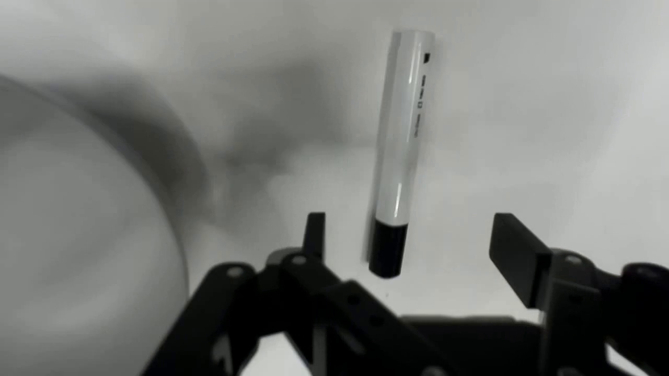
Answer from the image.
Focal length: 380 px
i wonder if the marker seen at (403, 116) is wider than 5 centimetres
No.
How long is the marker seen at (403, 116) from one end to the other in cm? Digits only.
14.2
